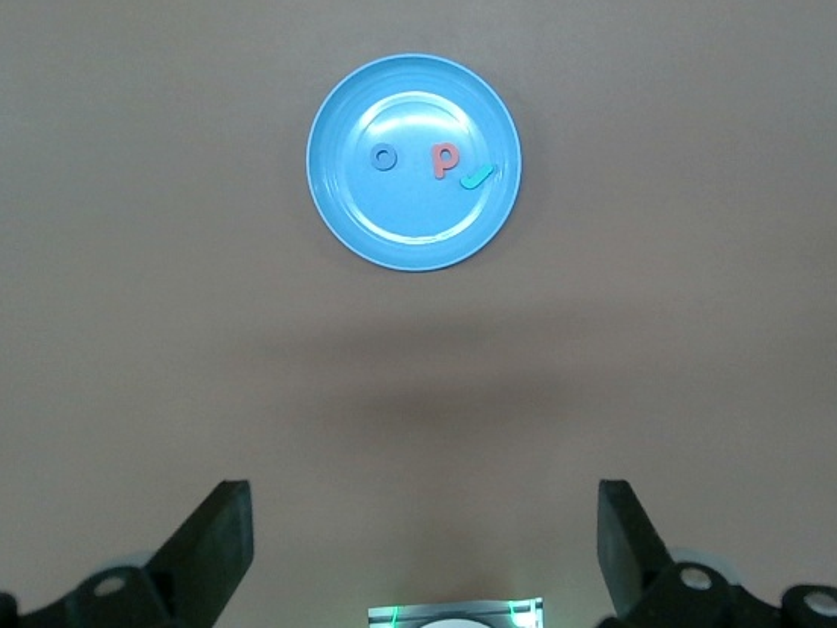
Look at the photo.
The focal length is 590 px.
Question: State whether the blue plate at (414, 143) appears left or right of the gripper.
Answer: Left

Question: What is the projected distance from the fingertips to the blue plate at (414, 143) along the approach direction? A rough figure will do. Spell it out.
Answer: Forty-one centimetres

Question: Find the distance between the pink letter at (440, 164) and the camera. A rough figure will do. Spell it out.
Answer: Fifty-six centimetres

